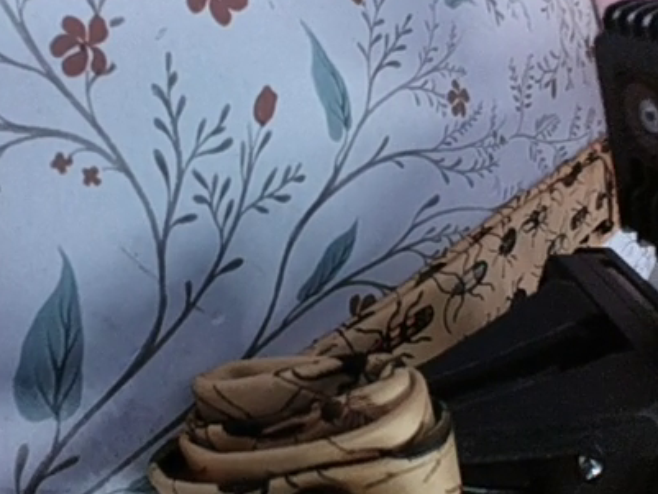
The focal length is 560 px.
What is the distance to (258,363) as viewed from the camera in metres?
0.109

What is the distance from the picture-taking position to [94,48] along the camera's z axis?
0.314 ft

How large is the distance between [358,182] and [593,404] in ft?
0.278

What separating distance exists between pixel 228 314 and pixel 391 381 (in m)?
0.045

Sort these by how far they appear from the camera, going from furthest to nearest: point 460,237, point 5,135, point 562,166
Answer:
point 562,166, point 460,237, point 5,135

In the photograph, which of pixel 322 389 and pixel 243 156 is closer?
pixel 322 389

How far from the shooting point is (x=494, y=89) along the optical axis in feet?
0.697

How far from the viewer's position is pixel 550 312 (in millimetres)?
135

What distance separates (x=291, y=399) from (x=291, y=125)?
0.220ft

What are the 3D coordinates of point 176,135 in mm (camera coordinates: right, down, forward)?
(-32, -23, 111)

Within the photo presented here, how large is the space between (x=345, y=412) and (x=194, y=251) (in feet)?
0.156

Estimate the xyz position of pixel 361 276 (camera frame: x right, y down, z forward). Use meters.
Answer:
(0.009, 0.008, 0.158)

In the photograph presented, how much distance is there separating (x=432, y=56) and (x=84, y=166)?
124 mm

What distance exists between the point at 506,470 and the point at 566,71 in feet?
0.741

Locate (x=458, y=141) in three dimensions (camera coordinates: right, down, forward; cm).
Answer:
(4.6, -3.7, 19.3)

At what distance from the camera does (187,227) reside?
0.115m

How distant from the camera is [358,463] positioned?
0.289ft

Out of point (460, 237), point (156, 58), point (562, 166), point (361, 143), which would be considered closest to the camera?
point (156, 58)

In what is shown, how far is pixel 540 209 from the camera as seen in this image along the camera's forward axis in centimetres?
22.7

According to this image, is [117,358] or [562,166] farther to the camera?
[562,166]

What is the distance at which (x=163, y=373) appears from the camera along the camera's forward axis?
0.370ft

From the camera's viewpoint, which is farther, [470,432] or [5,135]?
[470,432]

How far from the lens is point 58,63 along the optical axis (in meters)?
0.091
